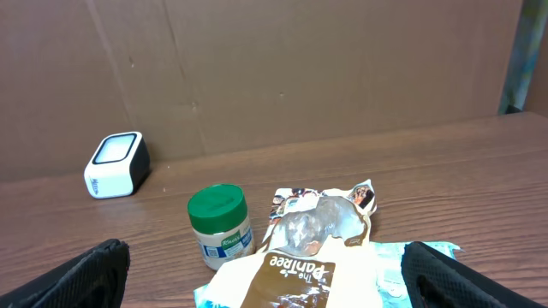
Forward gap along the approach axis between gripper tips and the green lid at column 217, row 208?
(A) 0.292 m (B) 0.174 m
B
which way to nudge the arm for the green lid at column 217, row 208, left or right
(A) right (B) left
B
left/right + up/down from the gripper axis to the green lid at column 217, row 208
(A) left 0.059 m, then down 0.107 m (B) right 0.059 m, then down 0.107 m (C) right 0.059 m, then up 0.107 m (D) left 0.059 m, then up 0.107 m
A
